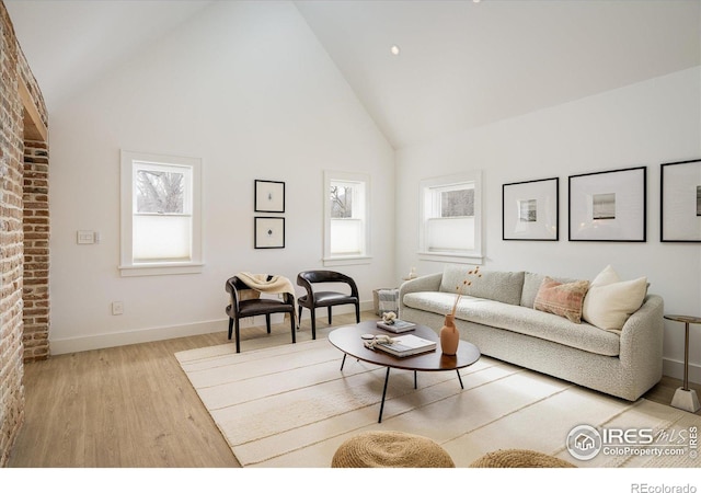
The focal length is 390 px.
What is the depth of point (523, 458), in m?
1.318
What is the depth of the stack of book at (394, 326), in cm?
322.7
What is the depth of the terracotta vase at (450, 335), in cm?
268.4
